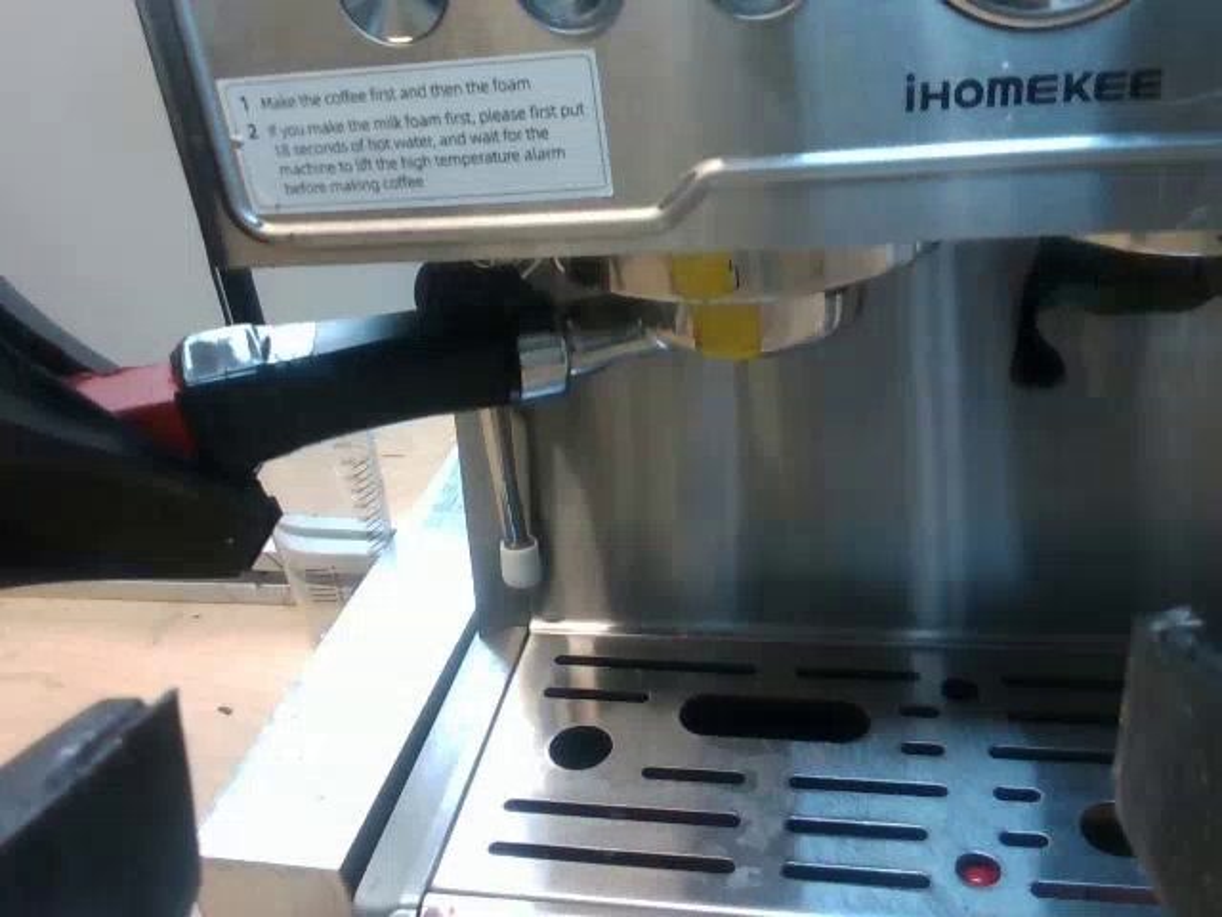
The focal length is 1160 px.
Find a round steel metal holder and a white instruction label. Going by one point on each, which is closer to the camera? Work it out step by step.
Round steel metal holder: pixel (757, 316), depth ≈ 26.2 cm
White instruction label: pixel (421, 132), depth ≈ 20.9 cm
Compare the depths: 20.9 < 26.2
Answer: white instruction label
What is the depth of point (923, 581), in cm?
36.9
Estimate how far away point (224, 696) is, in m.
0.480
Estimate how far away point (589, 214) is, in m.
0.212
